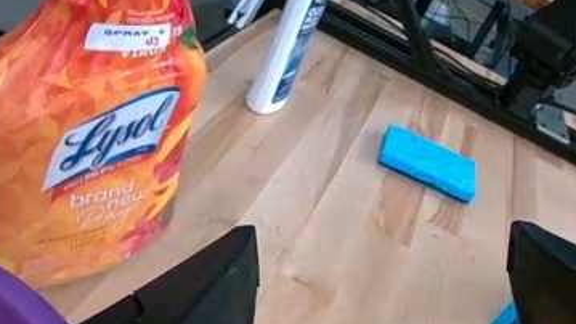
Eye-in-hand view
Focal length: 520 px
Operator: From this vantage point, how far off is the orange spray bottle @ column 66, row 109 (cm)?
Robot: 22.9 cm.
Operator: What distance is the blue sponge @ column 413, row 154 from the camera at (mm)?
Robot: 539 mm.
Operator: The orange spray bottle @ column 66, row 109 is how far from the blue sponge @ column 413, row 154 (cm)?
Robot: 36.6 cm.
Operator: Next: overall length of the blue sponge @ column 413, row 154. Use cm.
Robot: 10.5 cm.
